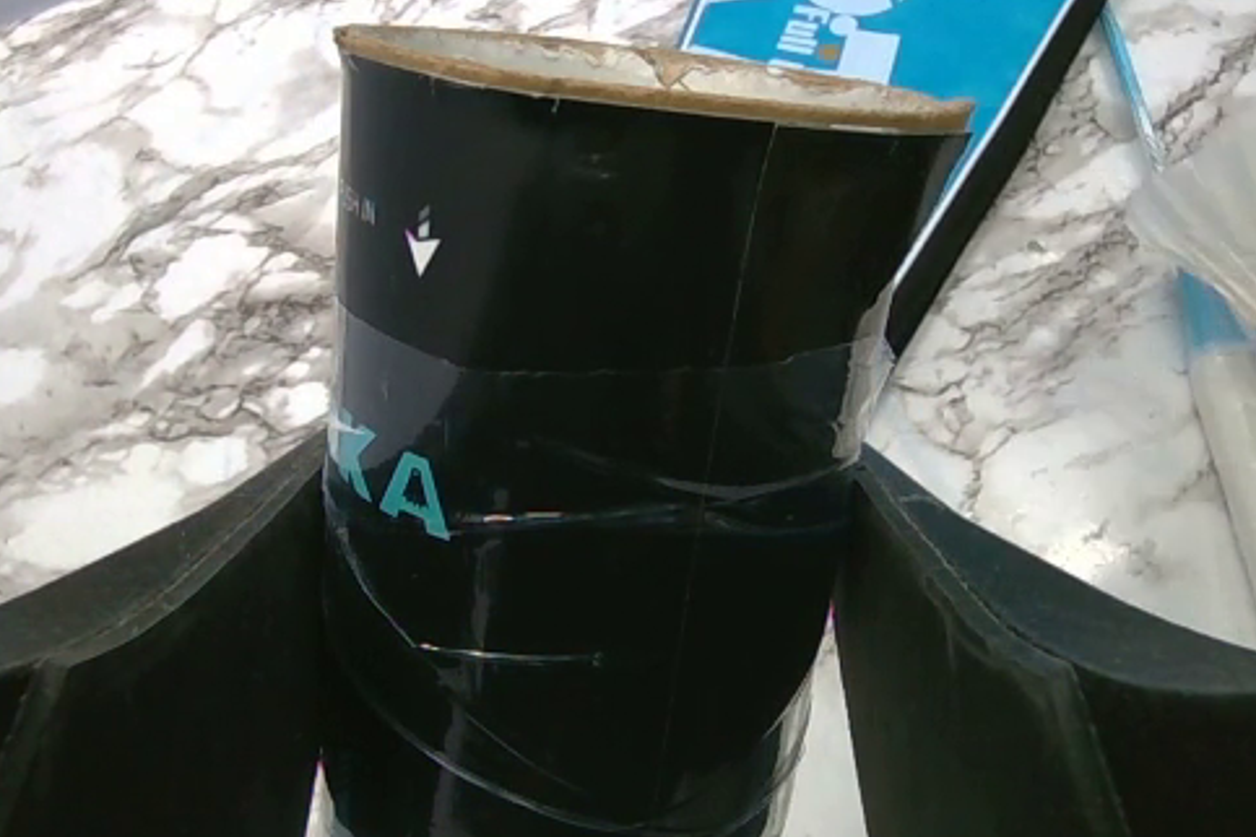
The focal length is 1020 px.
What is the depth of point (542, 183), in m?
0.093
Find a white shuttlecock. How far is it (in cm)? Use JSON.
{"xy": [1236, 211], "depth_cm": 34.6}
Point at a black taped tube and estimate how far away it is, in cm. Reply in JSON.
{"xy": [612, 354], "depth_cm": 9.6}
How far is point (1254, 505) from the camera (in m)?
0.359
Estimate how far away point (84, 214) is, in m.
0.528
